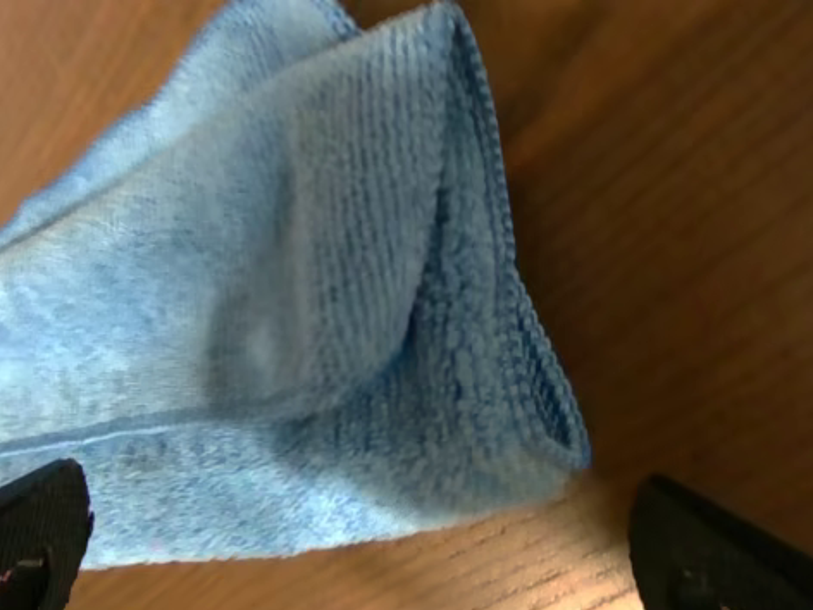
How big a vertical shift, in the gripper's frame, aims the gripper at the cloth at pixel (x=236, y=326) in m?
up by 0.013 meters

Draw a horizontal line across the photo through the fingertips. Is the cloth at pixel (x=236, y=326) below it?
no

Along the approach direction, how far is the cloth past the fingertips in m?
approx. 0.045 meters

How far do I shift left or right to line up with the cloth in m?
left by 0.028 meters

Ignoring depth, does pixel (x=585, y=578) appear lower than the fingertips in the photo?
yes

